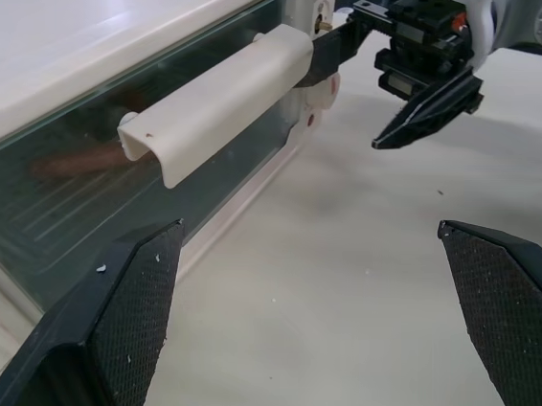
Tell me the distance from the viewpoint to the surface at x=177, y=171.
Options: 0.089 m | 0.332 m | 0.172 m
0.172 m
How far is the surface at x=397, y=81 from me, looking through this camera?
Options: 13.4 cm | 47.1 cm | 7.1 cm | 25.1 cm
25.1 cm
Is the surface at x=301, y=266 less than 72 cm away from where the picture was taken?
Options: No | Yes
Yes
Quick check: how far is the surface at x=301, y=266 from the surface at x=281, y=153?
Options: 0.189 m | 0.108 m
0.108 m
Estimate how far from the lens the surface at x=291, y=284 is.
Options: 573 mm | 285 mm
285 mm
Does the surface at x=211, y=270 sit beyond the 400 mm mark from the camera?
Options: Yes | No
No
